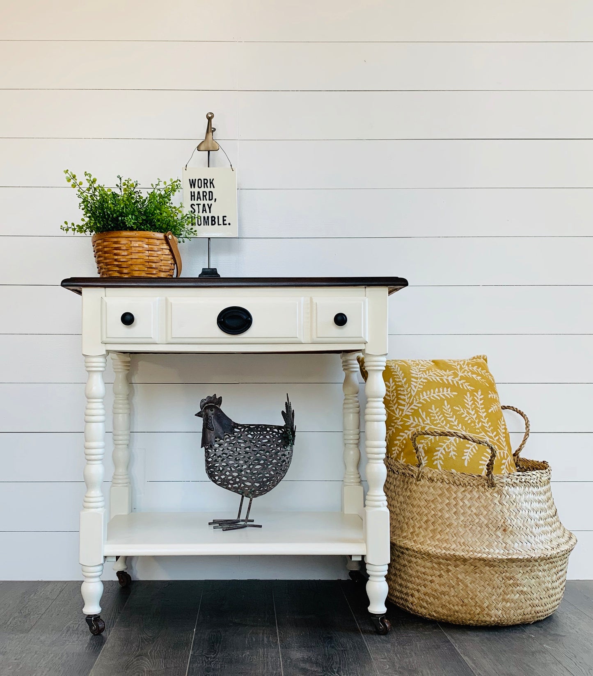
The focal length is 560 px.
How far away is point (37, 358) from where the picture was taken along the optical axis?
165 centimetres

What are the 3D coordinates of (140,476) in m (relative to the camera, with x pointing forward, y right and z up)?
(1.64, -0.46, -0.41)

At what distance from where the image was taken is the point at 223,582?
1607 millimetres

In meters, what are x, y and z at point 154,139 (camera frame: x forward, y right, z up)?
(1.67, -0.42, 0.59)

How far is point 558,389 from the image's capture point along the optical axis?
169cm

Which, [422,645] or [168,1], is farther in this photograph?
[168,1]

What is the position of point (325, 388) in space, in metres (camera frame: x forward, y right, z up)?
(1.67, 0.09, -0.15)

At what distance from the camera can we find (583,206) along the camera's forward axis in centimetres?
171

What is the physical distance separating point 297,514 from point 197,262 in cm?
78

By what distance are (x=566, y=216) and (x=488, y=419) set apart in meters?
0.70

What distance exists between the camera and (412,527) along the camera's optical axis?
1.36 meters

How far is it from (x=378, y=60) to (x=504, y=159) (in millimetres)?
485

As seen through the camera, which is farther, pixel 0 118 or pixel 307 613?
pixel 0 118

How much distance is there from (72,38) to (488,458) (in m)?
1.68

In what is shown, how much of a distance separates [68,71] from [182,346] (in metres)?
0.99

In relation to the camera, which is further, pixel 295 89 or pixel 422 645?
pixel 295 89

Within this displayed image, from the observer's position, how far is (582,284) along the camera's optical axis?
5.58ft

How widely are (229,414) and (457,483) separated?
0.68 m

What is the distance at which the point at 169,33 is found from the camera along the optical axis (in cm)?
168

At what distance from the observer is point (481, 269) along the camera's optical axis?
1696 millimetres

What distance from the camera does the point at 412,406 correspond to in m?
1.47
